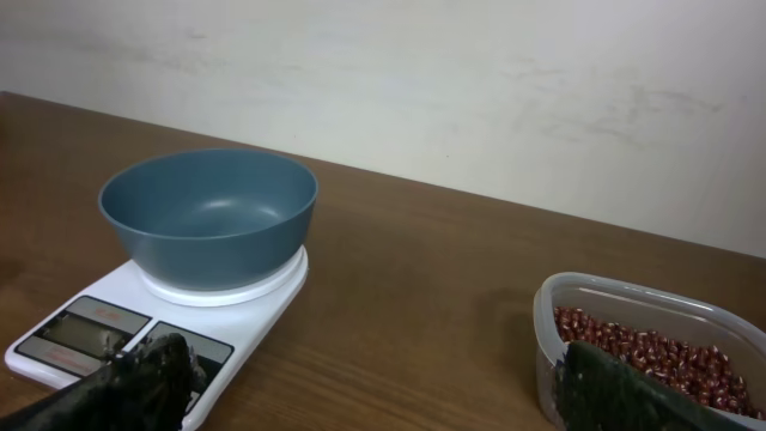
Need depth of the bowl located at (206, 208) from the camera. 39 cm
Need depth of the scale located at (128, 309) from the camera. 30 cm
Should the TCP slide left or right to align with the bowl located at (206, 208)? left
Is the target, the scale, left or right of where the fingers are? left
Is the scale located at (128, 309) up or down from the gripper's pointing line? down
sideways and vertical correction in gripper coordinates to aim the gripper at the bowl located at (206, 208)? 18 cm left, 9 cm down
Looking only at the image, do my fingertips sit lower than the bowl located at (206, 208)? yes
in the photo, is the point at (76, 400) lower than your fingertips yes
